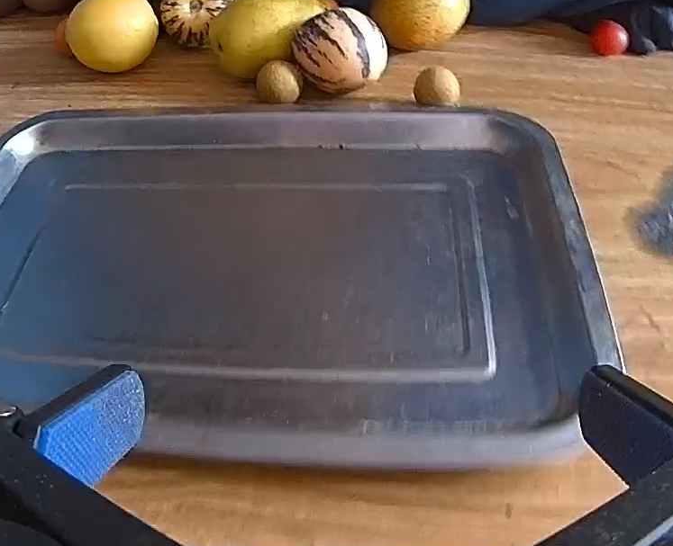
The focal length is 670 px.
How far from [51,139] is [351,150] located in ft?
0.556

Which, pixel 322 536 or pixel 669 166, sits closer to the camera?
pixel 322 536

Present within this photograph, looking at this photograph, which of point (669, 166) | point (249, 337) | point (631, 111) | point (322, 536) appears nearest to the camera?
point (322, 536)

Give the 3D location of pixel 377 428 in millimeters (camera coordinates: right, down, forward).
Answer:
(14, 54, 227)

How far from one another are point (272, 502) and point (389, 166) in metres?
0.180

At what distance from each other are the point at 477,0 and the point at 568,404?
307mm

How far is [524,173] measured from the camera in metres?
0.313

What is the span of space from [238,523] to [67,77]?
1.087ft

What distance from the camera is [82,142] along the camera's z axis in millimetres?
350

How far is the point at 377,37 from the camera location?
35.3 cm

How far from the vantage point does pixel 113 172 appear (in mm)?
335

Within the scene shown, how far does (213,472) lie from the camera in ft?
0.713

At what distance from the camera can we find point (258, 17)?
14.17 inches

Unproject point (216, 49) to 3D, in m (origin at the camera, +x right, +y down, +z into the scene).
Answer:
(-0.071, -0.130, 0.377)

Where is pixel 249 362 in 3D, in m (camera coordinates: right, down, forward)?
(-0.033, 0.034, 0.251)

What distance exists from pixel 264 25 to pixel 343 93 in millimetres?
60

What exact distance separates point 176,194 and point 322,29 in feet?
0.389

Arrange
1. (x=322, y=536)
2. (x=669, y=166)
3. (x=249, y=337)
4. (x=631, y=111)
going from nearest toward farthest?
(x=322, y=536)
(x=249, y=337)
(x=669, y=166)
(x=631, y=111)

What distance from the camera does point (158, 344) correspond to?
25.8cm

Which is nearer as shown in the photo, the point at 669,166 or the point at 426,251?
the point at 426,251

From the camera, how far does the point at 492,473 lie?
0.211 m

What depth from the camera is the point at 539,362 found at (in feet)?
0.790

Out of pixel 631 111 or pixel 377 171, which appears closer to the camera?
pixel 377 171
